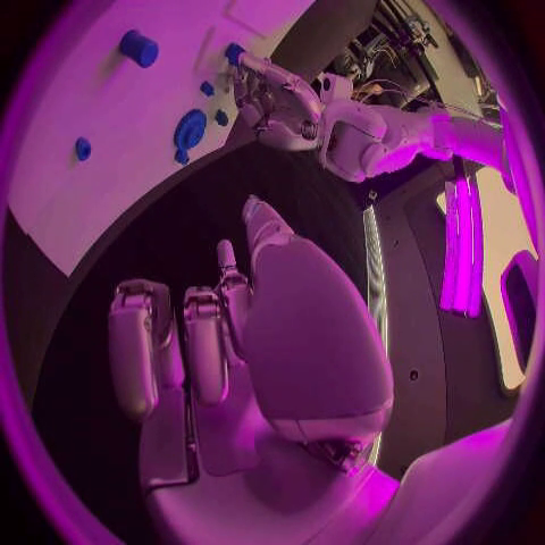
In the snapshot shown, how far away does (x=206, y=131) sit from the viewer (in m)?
0.228

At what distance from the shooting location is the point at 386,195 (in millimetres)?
2119

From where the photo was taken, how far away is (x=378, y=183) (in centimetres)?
206.9

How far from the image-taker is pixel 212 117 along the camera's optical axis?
0.212 m

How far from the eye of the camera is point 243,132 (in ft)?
1.235

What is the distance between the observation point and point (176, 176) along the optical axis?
0.825ft

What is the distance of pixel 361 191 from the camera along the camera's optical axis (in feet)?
7.287

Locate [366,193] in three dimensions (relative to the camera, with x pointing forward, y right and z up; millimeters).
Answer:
(2218, 1709, 1111)

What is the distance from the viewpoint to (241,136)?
38.8 cm

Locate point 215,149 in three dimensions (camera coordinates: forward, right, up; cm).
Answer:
(31.2, -13.0, 24.1)

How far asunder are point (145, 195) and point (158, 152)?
74 mm

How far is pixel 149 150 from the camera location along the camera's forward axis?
143mm

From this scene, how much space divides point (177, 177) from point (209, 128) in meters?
0.102

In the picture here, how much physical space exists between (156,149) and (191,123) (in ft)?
0.195

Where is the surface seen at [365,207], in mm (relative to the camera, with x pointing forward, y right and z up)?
(2337, 1739, 946)
